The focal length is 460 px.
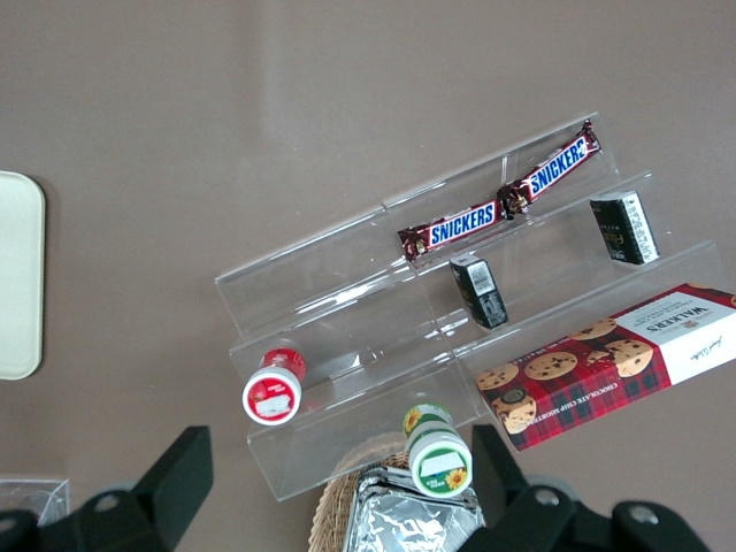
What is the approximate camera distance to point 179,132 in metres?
0.55

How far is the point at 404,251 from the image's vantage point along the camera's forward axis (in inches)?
20.28

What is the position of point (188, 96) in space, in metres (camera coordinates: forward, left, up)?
(0.543, 0.221, 0.209)

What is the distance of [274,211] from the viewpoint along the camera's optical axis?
0.56m

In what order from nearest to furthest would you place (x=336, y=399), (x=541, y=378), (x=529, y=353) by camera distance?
(x=541, y=378)
(x=529, y=353)
(x=336, y=399)

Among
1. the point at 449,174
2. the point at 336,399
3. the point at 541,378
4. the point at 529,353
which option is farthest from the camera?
the point at 449,174

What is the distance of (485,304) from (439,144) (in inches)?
8.96

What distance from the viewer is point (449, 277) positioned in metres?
0.59

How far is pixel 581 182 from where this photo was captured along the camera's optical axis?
0.58m

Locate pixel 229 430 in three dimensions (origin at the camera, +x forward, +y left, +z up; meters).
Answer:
(0.598, 0.190, -0.207)

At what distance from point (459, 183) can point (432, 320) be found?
17.9 cm

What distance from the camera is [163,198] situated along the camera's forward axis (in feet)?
1.82

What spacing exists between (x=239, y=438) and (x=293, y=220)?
295 mm

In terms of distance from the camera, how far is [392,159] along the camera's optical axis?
56.8 centimetres

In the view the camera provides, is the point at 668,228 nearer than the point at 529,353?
No

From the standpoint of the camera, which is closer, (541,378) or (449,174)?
(541,378)

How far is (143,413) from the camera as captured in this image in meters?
0.59

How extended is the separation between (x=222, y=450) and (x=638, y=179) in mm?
618

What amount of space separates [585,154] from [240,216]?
41.5 centimetres

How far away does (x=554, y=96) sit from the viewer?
571 millimetres

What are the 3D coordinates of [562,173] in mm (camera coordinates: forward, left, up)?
(523, -215, 114)

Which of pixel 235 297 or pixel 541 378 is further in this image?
pixel 235 297

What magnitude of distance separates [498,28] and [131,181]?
478mm
